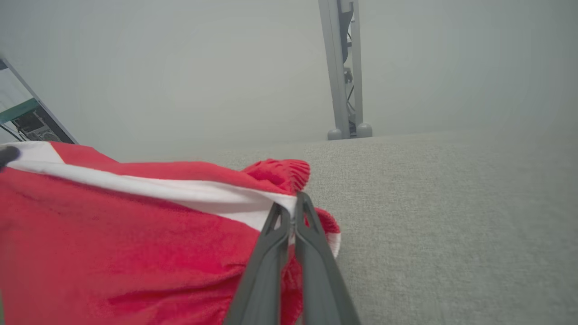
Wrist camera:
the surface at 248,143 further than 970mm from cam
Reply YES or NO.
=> NO
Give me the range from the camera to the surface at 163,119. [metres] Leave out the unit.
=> 0.687
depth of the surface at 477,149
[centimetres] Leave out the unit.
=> 22.7
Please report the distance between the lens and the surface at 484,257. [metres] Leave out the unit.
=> 0.138
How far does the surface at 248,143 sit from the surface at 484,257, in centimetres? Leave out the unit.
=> 61.8
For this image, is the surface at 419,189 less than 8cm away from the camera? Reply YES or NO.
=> NO
